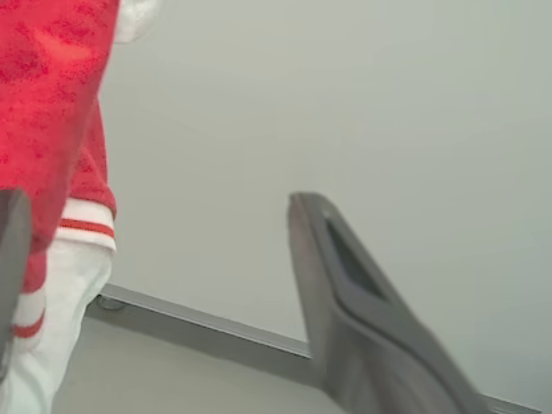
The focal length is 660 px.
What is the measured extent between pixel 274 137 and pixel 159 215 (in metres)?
0.16

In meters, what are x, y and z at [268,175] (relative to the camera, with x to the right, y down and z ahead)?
(-0.008, -0.032, 0.692)

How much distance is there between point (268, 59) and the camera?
0.63 metres

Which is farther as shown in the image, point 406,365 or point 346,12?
point 346,12

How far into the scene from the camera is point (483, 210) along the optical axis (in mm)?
683

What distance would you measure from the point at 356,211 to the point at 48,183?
23.09 inches

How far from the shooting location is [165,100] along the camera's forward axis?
0.66 meters

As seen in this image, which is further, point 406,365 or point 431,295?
point 431,295

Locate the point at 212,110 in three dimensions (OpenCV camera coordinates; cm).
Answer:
(-6.4, -9.8, 66.4)

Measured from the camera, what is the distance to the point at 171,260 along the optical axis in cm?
75.9

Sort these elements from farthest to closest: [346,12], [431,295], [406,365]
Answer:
[431,295] → [346,12] → [406,365]

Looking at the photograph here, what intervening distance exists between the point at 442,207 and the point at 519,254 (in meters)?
0.09

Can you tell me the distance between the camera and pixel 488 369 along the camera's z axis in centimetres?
76.9

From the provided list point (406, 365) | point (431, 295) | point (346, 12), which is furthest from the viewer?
point (431, 295)

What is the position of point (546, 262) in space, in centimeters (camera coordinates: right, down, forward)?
(25.6, 5.2, 70.2)

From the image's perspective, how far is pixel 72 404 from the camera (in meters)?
0.72

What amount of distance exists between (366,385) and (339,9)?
56.1cm

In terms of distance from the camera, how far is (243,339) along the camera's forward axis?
0.80 metres

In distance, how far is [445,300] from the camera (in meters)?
0.74

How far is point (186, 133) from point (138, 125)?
0.173 ft

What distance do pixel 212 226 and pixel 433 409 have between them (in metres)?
0.66

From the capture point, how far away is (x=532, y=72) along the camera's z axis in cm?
61.5
